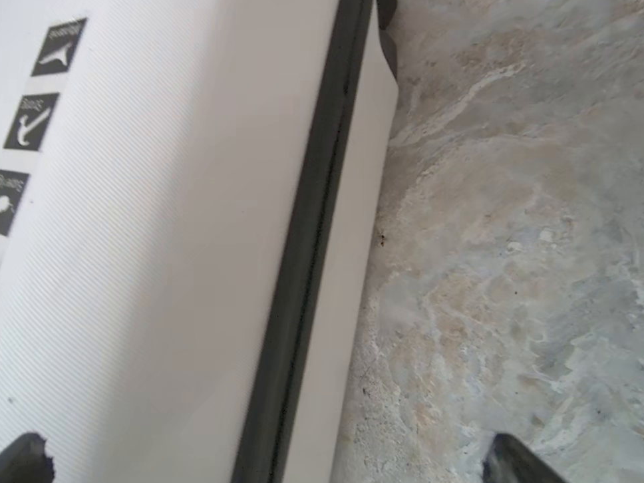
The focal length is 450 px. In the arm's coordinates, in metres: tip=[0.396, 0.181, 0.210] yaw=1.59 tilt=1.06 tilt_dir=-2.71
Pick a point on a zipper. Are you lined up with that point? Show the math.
Zipper: at (303, 257)
Going straight down, the gripper lands at: (463, 446)
Gap right in the picture ~ -0.019 m
Gap up in the picture ~ 0.064 m
Picture right, in the arm's axes = (cos(yaw), sin(yaw)) = (cos(1.59), sin(1.59)) = (-0.019, 1.000)
Picture up, in the arm's axes = (-sin(yaw), cos(yaw)) = (-1.000, -0.019)
Move = gap right * picture right + gap up * picture up = -0.019 * (-0.019, 1.000) + 0.064 * (-1.000, -0.019) = (-0.064, -0.020) m
New position = tip + move = (0.396, 0.181) + (-0.064, -0.020) = (0.332, 0.161) m
Distance to move = sqrt((-0.064)**2 + (-0.020)**2) = 0.067 m
Lined up (within 0.02 m)? 0.067 >= 0.02, so no
